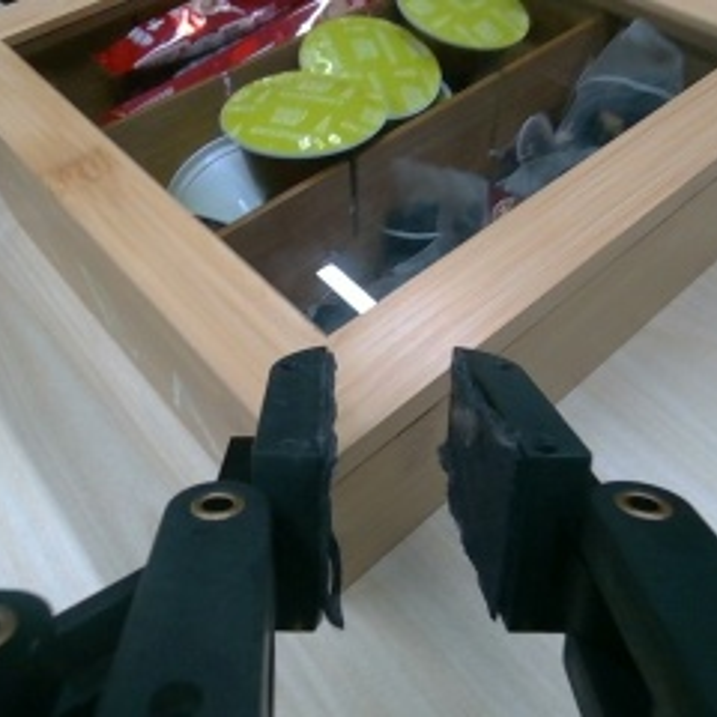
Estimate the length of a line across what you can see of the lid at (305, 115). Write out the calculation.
True size ≈ 5.1 cm
Endpoints: (222, 115), (383, 115)
Size in the image = 383 - 222 = 161 px
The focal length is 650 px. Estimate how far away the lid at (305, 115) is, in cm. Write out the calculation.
Distance from the camera = focal length · true size / size in the image = 650 · 5.1 / 161 = 20.6 cm
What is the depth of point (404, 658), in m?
0.185
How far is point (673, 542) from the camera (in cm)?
6.3
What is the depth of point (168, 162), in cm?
23.8
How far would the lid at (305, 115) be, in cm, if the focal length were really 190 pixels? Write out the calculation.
Distance from the camera = focal length · true size / size in the image = 190 · 5.1 / 161 = 6.0 cm
